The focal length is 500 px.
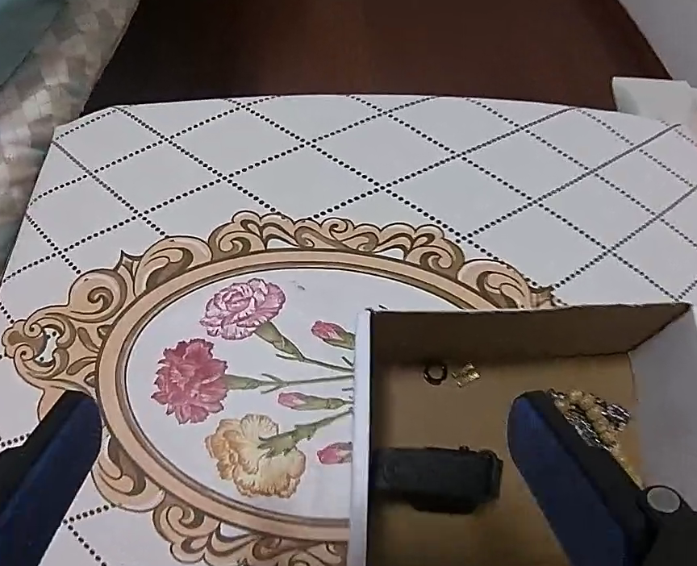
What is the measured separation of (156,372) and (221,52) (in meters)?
0.967

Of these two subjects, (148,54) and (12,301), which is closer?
(12,301)

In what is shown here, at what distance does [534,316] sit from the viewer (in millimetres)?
217

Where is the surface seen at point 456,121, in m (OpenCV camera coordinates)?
(0.082, -0.119, 0.350)

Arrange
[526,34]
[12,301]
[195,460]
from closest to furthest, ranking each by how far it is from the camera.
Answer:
[195,460] < [12,301] < [526,34]

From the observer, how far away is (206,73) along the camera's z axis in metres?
0.991

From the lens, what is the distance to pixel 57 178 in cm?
32.2

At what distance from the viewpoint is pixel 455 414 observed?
0.259 meters

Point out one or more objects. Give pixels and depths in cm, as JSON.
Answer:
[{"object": "black watch", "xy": [435, 478], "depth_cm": 19.6}, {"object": "open cardboard box", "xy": [693, 413], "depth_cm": 20.4}]

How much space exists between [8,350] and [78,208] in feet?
0.371

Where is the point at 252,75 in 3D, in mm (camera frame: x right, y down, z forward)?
(-201, -448, 989)

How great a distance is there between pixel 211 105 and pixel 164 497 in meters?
0.280

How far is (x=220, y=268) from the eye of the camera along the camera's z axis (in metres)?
0.294

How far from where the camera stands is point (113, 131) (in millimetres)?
342

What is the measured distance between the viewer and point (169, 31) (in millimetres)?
1055

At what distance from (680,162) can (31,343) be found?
1.675 ft

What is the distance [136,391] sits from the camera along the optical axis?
259 millimetres

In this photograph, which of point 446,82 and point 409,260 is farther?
point 446,82
